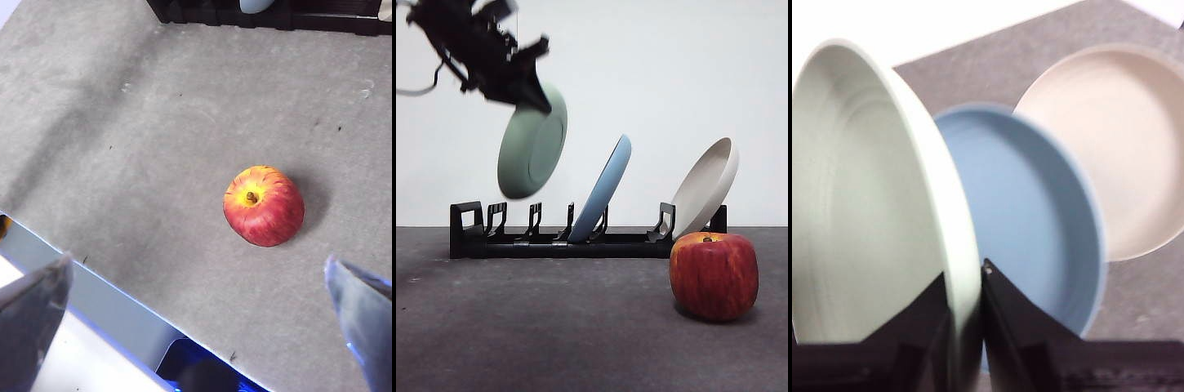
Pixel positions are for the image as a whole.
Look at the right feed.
As seen in the photo, which lies farther from the camera: the blue plate at (1038,220) or pixel (919,110)?
I think the blue plate at (1038,220).
Who is nearer to the camera, pixel (1099,277) or pixel (1147,113)?
Pixel (1099,277), by the look of it.
What is the depth value of pixel (1087,129)?
Maybe 0.379 meters.
What's the range from the camera to pixel (1047,36)?
0.686 meters from the camera.
From where this photo was taken, how far away is pixel (974,339)?
Approximately 0.101 meters.
How far into the scene is pixel (941,147), counting from the camera?
Approximately 0.109 meters.
